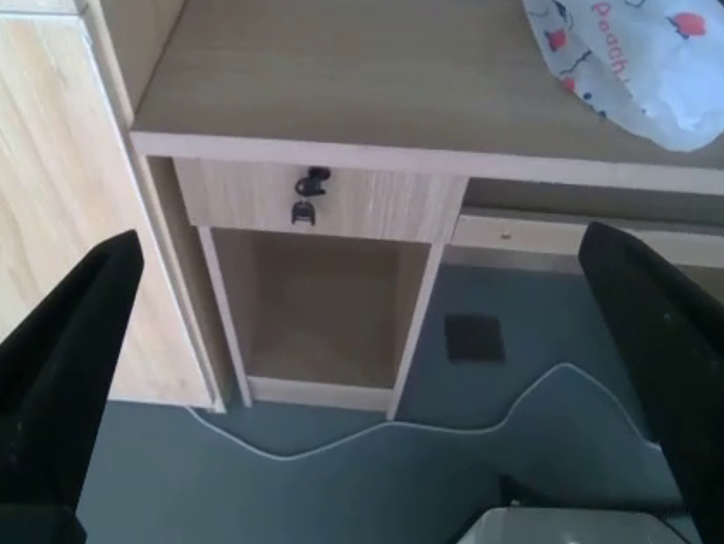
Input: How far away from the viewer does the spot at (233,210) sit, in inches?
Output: 24.8 inches
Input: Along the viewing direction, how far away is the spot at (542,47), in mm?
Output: 648 millimetres
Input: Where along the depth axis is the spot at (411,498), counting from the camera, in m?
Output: 1.043 metres
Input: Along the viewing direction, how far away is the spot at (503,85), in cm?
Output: 63.0 centimetres
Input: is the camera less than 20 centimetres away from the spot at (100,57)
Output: Nope
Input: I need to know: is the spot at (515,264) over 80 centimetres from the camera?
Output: Yep
